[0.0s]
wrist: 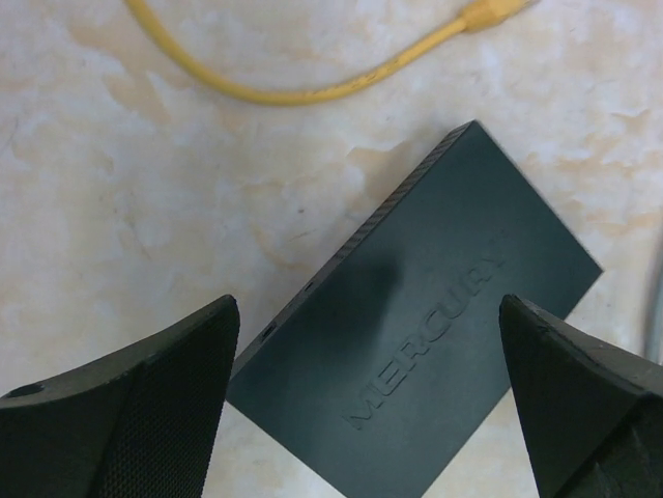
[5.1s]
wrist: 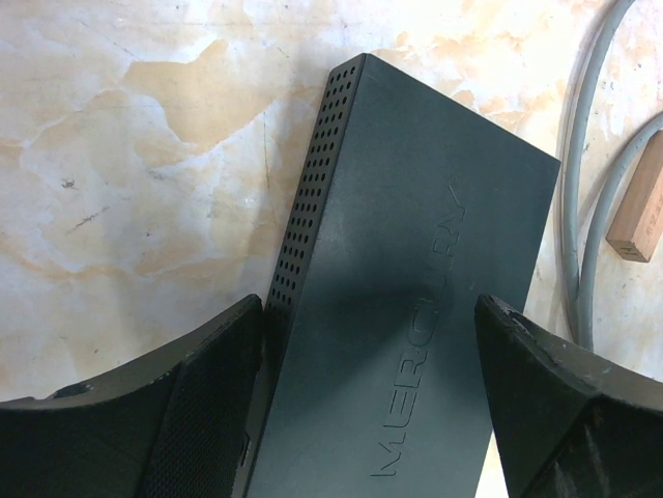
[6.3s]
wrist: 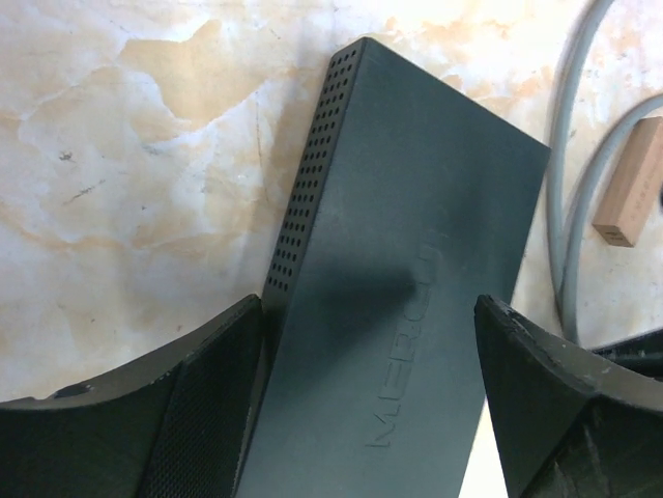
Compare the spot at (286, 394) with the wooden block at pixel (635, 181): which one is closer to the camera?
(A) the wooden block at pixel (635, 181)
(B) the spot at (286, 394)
(B) the spot at (286, 394)
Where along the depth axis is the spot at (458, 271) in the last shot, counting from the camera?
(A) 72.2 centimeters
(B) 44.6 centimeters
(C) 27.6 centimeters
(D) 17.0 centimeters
(D) 17.0 centimeters
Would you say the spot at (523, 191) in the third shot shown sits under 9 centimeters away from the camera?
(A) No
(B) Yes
(A) No
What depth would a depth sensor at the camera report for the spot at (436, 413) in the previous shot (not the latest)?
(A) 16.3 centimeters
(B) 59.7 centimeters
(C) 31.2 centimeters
(A) 16.3 centimeters
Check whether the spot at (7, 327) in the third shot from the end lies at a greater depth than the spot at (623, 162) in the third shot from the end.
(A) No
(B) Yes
(A) No
